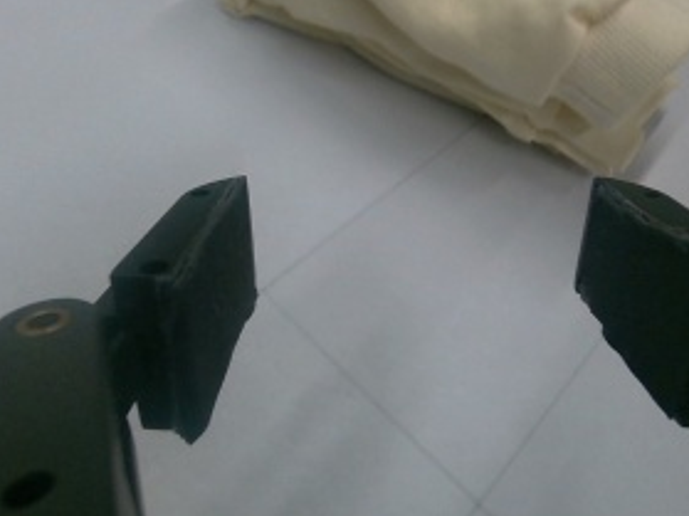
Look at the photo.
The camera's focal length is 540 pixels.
Q1. Would you say pixel [263, 174] sits under 40 centimeters away from the camera?
(A) No
(B) Yes
A1. (B) Yes

Q2. Would you say pixel [295, 72] sits under 50 centimeters away from the camera?
(A) Yes
(B) No
A2. (A) Yes

Q3. Would you say pixel [146, 448] sits under 35 centimeters away from the camera?
(A) Yes
(B) No
A3. (A) Yes

Q4. Would you say pixel [366, 499] sits under 26 centimeters away from the camera?
(A) Yes
(B) No
A4. (A) Yes

Q5. Would you say pixel [492, 104] sits under 15 centimeters away from the camera?
(A) Yes
(B) No
A5. (B) No

Q6. Would you say pixel [221, 119] sits under 30 centimeters away from the camera?
(A) No
(B) Yes
A6. (B) Yes

Q7. From the camera, how far is pixel [388, 371]?
(A) 16.8 centimeters
(B) 8.1 centimeters
(C) 11.7 centimeters
(D) 24.3 centimeters
A7. (A) 16.8 centimeters

